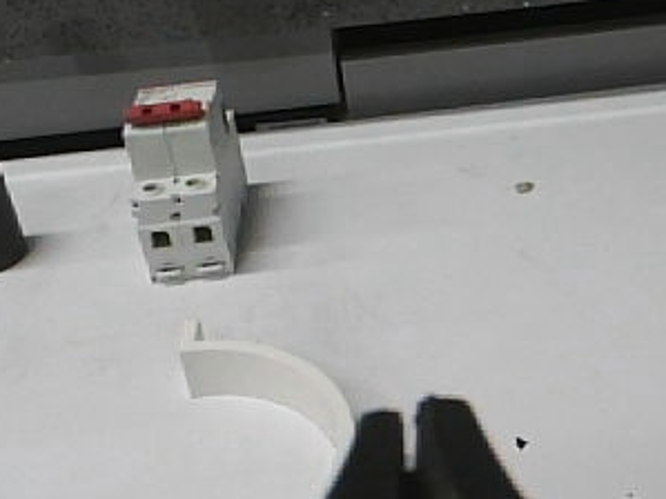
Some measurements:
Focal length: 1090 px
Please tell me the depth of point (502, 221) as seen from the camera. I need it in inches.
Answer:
about 19.0 inches
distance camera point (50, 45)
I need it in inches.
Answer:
about 21.8 inches
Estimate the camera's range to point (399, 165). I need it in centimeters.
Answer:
about 53.8 centimeters
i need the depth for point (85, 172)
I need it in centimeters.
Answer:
about 57.8 centimeters
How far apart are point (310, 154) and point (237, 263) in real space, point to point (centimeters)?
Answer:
about 9.7 centimeters
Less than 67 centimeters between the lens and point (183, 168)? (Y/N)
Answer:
Y
